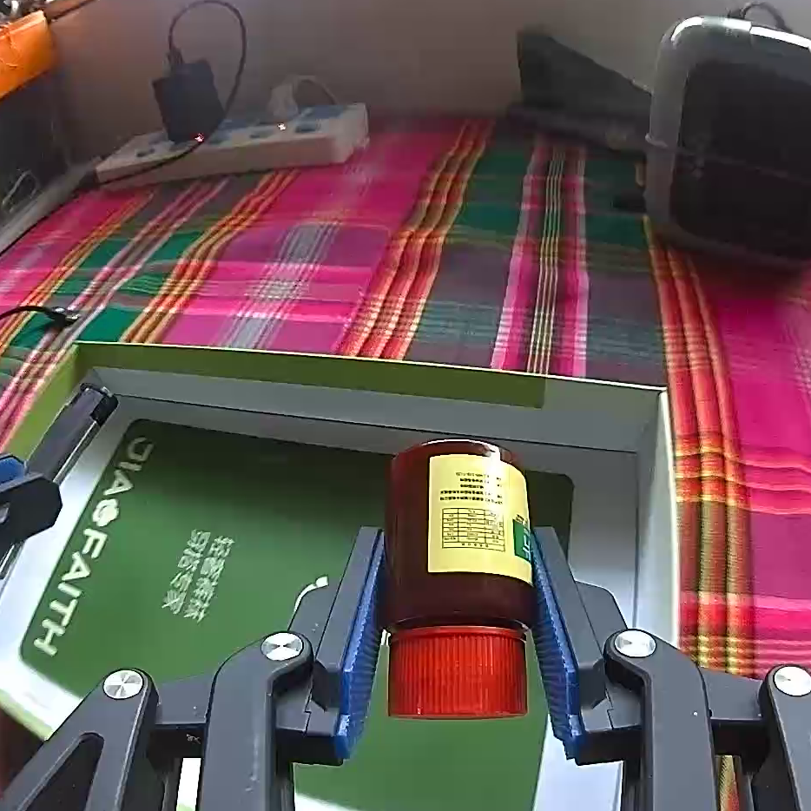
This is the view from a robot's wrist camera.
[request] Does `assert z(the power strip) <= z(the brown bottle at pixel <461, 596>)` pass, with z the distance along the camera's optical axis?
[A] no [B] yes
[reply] [A] no
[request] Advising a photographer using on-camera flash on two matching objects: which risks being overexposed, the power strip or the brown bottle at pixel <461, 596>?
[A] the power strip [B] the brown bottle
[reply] [B] the brown bottle
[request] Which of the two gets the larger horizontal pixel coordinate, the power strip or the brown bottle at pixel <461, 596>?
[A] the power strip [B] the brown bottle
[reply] [B] the brown bottle
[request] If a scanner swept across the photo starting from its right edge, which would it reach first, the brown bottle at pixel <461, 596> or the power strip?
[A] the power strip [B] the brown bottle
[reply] [B] the brown bottle
